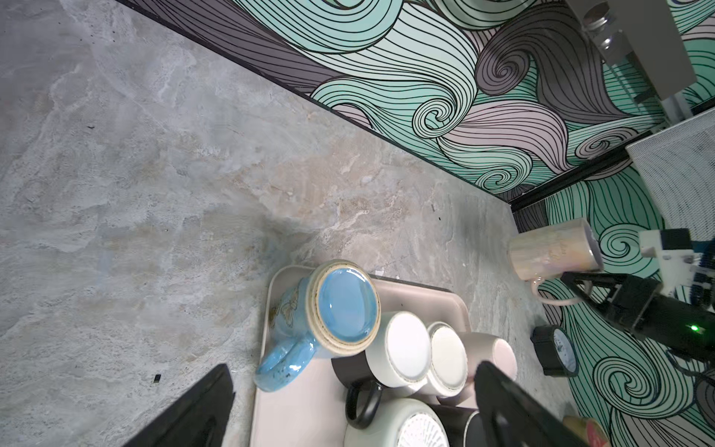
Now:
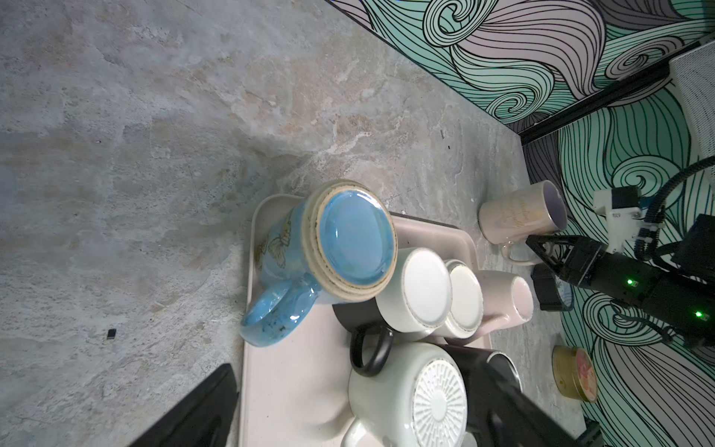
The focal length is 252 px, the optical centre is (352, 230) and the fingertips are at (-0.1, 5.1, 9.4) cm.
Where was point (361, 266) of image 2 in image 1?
[349, 327]
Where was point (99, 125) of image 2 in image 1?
[168, 218]
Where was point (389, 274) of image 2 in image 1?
[373, 333]
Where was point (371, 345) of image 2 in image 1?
[364, 400]
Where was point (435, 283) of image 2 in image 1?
[416, 343]
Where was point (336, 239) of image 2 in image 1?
[331, 306]
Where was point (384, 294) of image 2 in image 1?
[371, 351]
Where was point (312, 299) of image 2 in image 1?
[312, 353]
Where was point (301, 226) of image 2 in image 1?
[306, 296]
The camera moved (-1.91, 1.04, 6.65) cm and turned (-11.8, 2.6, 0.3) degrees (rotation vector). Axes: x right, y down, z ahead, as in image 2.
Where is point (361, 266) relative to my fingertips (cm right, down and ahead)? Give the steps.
In image 1: (349, 327)
Lens distortion: small
With the camera's turn undone = (349, 327) rotated by (11.8, -2.6, -0.3) degrees = (338, 271)
Disparity in x = 338 − 361 = -23 px
Pixels from centre = 338 − 352 = -14 px
Depth = (focal length × move right − pixels from centre × move ahead) / disparity = (252 × (-1.91) − (-14) × 6.65) / (-23) = (-481.32 − (-93.1)) / (-23) = -388.22 / (-23) = 16.9 cm
Right of the camera = (x − centre x) × depth / focal length = (361 − 352) × 16.9 / 252 = 0.6 cm
Down from the camera = (y − centre y) × depth / focal length = (266 − 230) × 16.9 / 252 = 2.4 cm
From the fingertips = (right, down, depth) − fingertips = (0.6, 2.4, 16.9) − (-0.1, 5.1, 9.4) = (0.7, -2.7, 7.5) cm
Between the fingers? no
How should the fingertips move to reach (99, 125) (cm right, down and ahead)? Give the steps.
In image 1: (168, 218)
Lens distortion: small
With the camera's turn undone = (168, 218) rotated by (11.8, -2.6, -0.3) degrees = (143, 164)
Disparity in x = 143 − 99 = 44 px
Pixels from centre = 143 − 352 = -209 px
Depth = (focal length × move right − pixels from centre × move ahead) / disparity = (252 × (-1.91) − (-209) × 6.65) / 44 = (-481.32 − (-1389.85)) / 44 = 908.53 / 44 = 20.6 cm
Right of the camera ≈ -20.8 cm
Down from the camera ≈ -8.1 cm
From the fingertips = (right, down, depth) − fingertips = (-20.8, -8.1, 20.6) − (-0.1, 5.1, 9.4) = (-20.7, -13.2, 11.2) cm
Between the fingers? no
